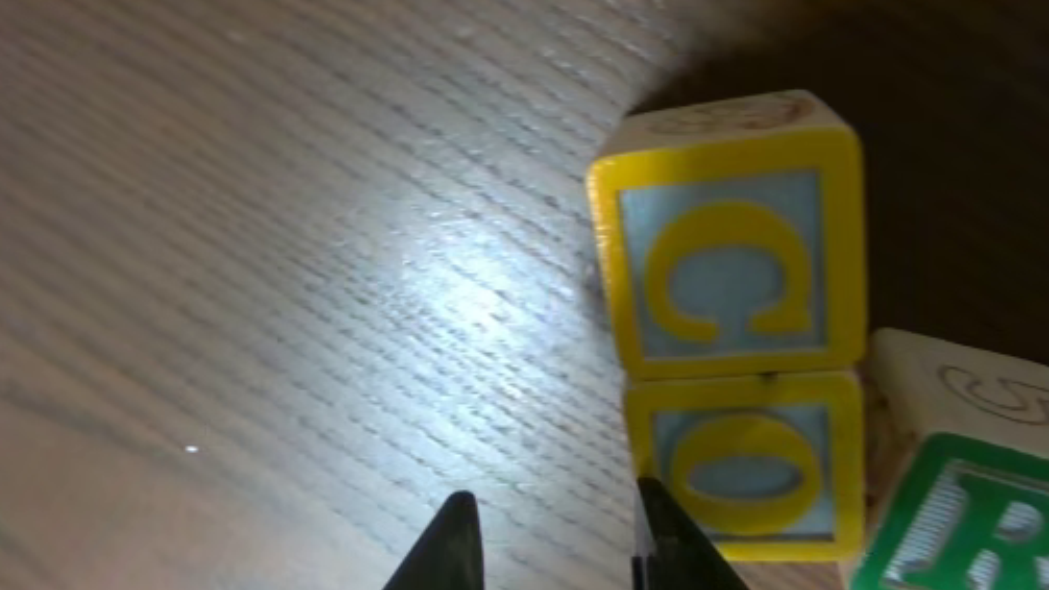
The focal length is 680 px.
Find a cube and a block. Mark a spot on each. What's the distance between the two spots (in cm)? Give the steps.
Cube: pixel (1018, 534), depth ≈ 8.5 cm
Block: pixel (726, 197), depth ≈ 7.6 cm
Gap in the image plane ≈ 5.7 cm
Depth gap = 8.5 − 7.6 = 0.9 cm
Total distance = √(gap in the image plane² + depth gap²) = √(5.7² + 0.9²) = 5.8 cm
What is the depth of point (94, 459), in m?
0.163
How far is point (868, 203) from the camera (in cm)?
10.3
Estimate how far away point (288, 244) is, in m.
0.128
